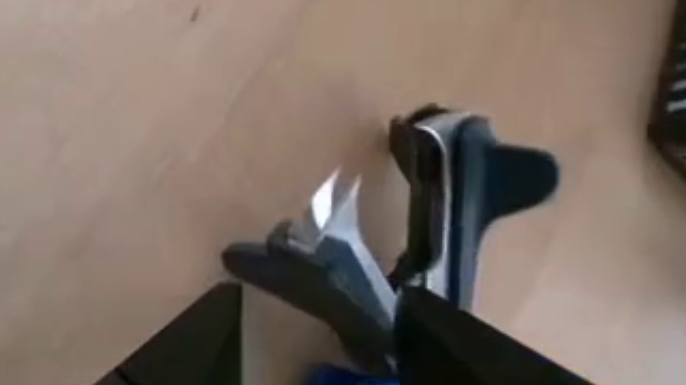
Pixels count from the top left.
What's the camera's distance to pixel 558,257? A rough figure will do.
19 cm.
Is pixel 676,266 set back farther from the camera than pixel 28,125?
Yes.
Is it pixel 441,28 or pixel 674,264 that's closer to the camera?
Pixel 441,28.
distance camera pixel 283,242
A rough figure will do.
11 cm.
